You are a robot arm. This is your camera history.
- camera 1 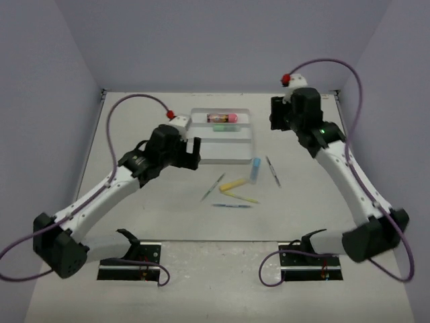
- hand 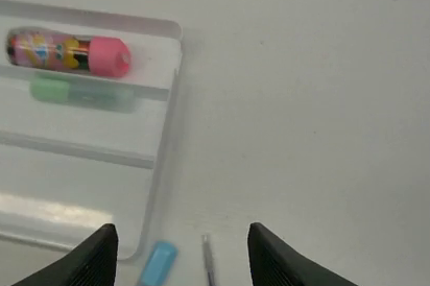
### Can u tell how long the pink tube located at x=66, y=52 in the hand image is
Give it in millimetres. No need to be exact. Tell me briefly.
Approximately 135 mm.

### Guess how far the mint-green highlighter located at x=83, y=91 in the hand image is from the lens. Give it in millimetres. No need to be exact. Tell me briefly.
Depth: 454 mm.

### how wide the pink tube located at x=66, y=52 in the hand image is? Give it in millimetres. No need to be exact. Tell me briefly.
Just about 40 mm.

